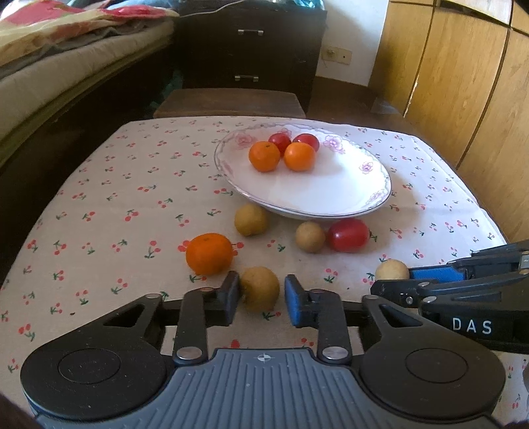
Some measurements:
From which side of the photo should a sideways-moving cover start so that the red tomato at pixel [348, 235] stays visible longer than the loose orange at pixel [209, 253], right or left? left
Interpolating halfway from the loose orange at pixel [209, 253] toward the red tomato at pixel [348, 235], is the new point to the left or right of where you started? right
